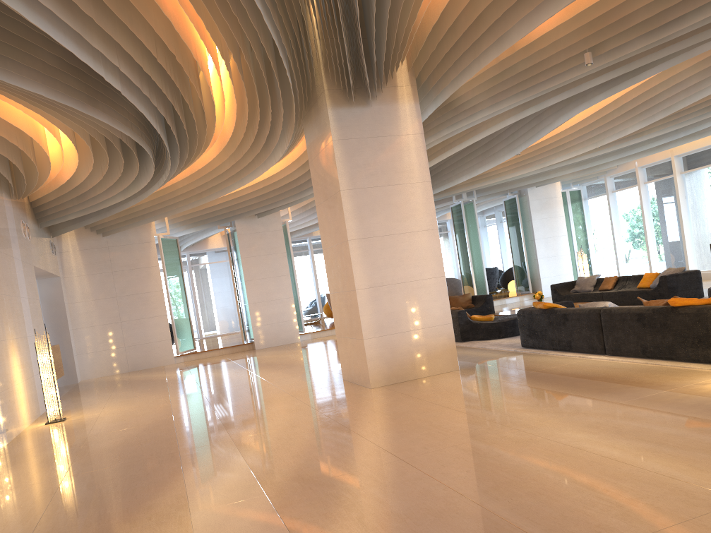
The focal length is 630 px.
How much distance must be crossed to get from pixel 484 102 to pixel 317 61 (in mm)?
2736

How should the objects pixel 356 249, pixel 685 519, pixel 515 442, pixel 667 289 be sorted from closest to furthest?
pixel 685 519
pixel 515 442
pixel 356 249
pixel 667 289

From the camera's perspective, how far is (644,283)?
42.8 feet

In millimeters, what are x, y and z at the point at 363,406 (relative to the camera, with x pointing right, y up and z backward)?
(91, -1515, -6678)

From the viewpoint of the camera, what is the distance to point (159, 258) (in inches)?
933

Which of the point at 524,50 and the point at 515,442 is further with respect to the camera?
the point at 524,50

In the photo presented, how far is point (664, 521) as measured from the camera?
2816 mm

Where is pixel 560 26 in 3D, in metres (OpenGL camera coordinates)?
(2.42, 2.83, -7.48)

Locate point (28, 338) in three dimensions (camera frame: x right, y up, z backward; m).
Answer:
(-5.34, -1.18, -10.36)

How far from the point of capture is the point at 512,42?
651 cm

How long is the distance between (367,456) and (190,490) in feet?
4.38

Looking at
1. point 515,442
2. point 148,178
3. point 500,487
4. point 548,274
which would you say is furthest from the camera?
point 548,274

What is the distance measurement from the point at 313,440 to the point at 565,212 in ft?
56.7

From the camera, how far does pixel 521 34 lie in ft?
20.8

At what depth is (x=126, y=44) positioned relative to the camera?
5735 mm

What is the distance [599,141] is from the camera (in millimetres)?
13712

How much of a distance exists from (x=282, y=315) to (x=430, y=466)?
519 inches

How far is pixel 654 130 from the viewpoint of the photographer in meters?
13.4

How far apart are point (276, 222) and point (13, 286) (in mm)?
8200

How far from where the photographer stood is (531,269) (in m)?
20.2

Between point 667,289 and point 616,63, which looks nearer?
point 616,63

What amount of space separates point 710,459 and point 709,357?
2814 millimetres

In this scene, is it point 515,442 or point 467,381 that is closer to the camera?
point 515,442
